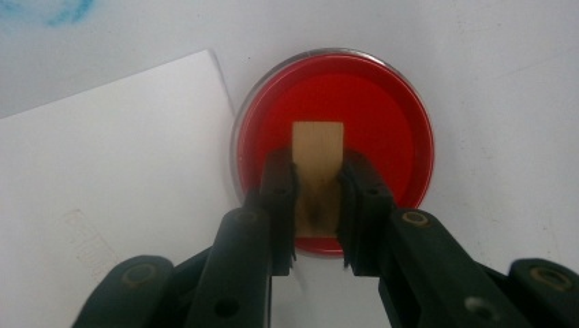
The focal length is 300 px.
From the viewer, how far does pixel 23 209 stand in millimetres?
115

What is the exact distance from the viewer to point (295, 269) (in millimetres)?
128

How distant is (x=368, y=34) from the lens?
123 mm

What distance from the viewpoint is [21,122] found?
11.2 centimetres

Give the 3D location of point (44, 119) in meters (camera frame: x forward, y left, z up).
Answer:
(0.113, 0.094, 0.017)

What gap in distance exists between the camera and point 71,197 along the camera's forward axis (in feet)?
0.38

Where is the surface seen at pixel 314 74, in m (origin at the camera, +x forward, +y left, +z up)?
(0.109, -0.009, 0.033)

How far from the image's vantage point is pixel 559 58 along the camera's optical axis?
0.438ft

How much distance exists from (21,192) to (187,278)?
0.10m

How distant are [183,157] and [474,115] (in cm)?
12.7

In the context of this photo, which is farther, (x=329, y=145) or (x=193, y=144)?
(x=193, y=144)

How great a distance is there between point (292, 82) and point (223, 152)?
39 millimetres

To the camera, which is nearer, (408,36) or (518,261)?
(518,261)

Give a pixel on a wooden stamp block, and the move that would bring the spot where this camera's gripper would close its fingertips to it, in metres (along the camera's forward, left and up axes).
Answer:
[317, 153], offset (-0.022, 0.000, 0.010)

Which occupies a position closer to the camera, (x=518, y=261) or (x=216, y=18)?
(x=518, y=261)

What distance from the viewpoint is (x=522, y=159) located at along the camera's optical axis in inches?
5.35

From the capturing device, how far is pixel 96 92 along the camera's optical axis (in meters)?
0.11

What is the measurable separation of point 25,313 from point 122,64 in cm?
10.6
